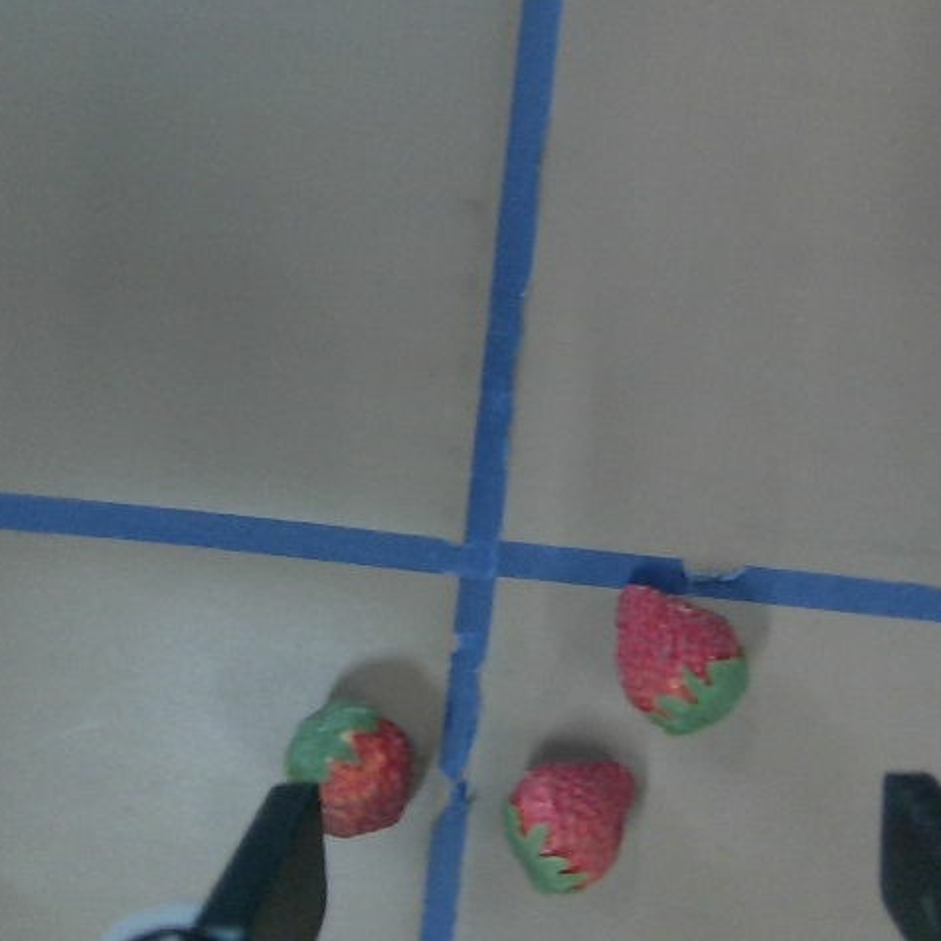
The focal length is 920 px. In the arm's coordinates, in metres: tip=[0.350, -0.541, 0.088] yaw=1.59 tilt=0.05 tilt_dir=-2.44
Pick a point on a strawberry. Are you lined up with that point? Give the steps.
Strawberry: at (679, 655)
Spot straight below the gripper: (585, 662)
Gap right in the image: about 0.021 m
Gap up in the image: about 0.010 m
Image right, in the arm's axes = (cos(yaw), sin(yaw)) = (cos(1.59), sin(1.59)) = (-0.019, 1.000)
Image up, in the arm's axes = (-sin(yaw), cos(yaw)) = (-1.000, -0.019)
Move = gap right * image right + gap up * image up = 0.021 * (-0.019, 1.000) + 0.010 * (-1.000, -0.019) = (-0.010, 0.021) m
Goal = tip + move = (0.350, -0.541) + (-0.010, 0.021) = (0.340, -0.520) m
Distance to move = sqrt((-0.010)^2 + 0.021^2) = 0.023 m
Lined up (within 0.02 m)? 0.023 >= 0.02, so no
